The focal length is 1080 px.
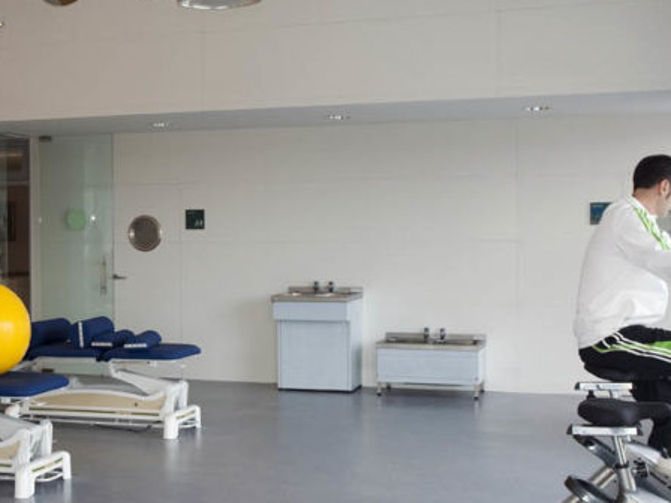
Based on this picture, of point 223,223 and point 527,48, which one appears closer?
point 527,48

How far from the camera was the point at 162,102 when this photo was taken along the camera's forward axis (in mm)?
8571

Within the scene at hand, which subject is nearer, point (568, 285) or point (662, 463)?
point (662, 463)

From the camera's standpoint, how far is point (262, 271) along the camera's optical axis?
1017 centimetres

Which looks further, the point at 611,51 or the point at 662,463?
the point at 611,51

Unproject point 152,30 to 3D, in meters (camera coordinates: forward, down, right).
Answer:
(8.60, -1.78, -1.48)

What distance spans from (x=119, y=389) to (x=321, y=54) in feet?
9.70

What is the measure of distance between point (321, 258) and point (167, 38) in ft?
8.54

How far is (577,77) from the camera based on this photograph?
7.90 m

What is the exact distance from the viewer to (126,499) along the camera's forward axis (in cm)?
575

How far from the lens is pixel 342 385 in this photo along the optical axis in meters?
9.50

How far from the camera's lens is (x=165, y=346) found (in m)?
8.05

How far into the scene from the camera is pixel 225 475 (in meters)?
6.36

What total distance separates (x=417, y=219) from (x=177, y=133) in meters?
2.46

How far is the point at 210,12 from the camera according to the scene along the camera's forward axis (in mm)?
8483

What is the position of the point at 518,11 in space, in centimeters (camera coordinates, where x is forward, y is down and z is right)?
(797, -171, 128)

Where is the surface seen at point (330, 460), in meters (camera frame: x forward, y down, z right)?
(6.83, 1.32, -0.04)

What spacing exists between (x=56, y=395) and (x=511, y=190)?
4299 millimetres

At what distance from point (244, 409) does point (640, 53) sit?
3.94 m

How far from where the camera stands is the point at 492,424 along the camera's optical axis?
808 centimetres

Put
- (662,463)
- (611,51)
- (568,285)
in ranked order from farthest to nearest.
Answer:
(568,285), (611,51), (662,463)

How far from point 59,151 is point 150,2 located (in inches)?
97.2

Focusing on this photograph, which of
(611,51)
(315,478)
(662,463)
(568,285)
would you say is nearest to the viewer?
(662,463)
